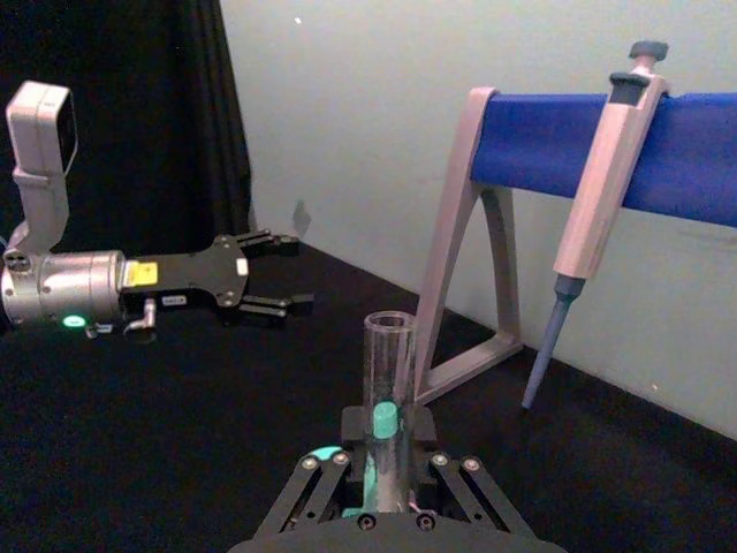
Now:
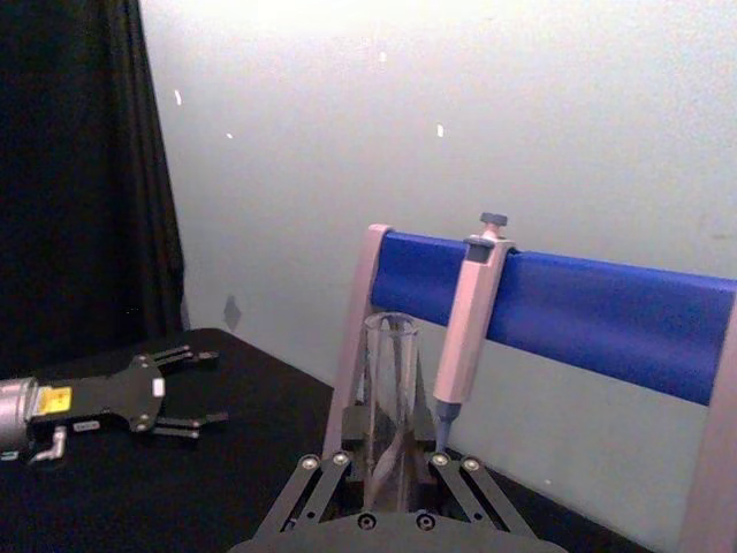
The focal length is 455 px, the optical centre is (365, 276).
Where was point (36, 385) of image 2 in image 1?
[123, 258]
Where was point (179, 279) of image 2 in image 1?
[246, 186]
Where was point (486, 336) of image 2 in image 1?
[623, 202]
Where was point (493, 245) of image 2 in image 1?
[648, 82]
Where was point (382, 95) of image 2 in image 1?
out of view
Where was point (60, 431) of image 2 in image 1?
[150, 303]
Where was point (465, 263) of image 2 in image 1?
[608, 107]
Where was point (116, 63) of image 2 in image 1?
out of view
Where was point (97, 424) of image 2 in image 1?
[184, 299]
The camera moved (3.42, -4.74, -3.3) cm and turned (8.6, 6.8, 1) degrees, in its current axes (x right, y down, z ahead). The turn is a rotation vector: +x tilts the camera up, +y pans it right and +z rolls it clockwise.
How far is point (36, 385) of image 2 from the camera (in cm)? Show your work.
Match in image 1: (123, 258)
Lens distortion: small
With the camera's turn undone = (123, 258) rotated by (-8.6, -6.8, -1) degrees = (47, 333)
Disparity in y = 333 - 385 = -52 px
Pixels from centre = 333 - 276 = 57 px
Depth = (focal length * move down - pixels from centre * move ahead) / disparity = (455 * (-4.74) - 57 * (-3.3)) / (-52) = (-2156.7 - (-188.1)) / (-52) = -1968.6 / (-52) = 37.9 cm
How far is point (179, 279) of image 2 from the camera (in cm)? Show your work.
Match in image 1: (246, 186)
Lens distortion: small
With the camera's turn undone = (246, 186) rotated by (-8.6, -6.8, -1) degrees = (188, 256)
Disparity in y = 256 - 279 = -23 px
Pixels from centre = 256 - 276 = -20 px
Depth = (focal length * move down - pixels from centre * move ahead) / disparity = (455 * (-4.74) - (-20) * (-3.3)) / (-23) = (-2156.7 - 66) / (-23) = -2222.7 / (-23) = 96.6 cm
